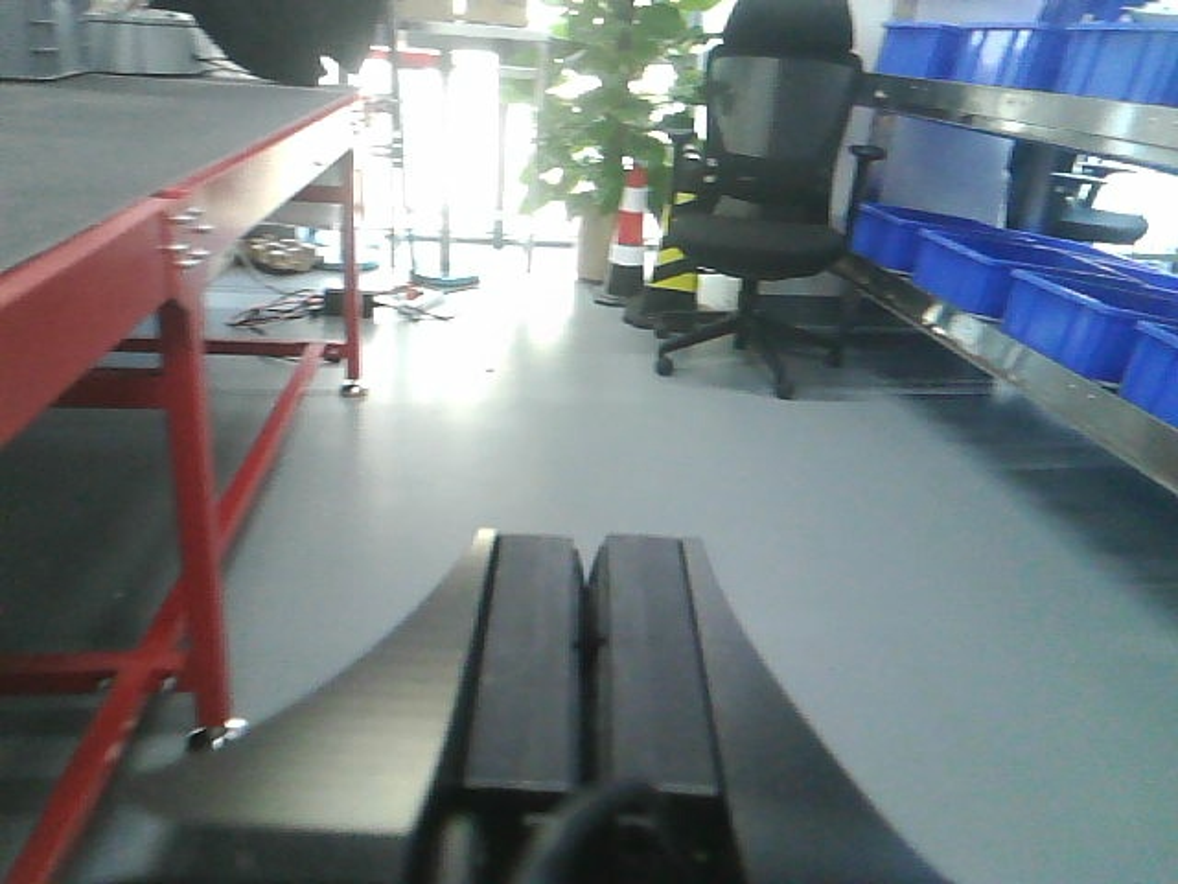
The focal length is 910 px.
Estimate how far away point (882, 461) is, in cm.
230.1
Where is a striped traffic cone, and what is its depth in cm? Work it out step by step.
Pixel: (623, 277)
Edges: (616, 305), (647, 180)
Apparent span = sqrt((647 - 616)^2 + (305 - 180)^2) = 129 px
Actual span ≈ 48.3 cm
Distance = focal length * actual span / apparent span = 910 * 48.3 / 129 = 340.7 cm
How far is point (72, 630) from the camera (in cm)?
150.7
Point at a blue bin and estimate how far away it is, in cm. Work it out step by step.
Pixel: (1151, 372)
Edges: (1148, 323), (1148, 411)
Apparent span = 411 - 323 = 88 px
Actual span ≈ 16.9 cm
Distance = focal length * actual span / apparent span = 910 * 16.9 / 88 = 174.8 cm
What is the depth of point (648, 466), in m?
2.201
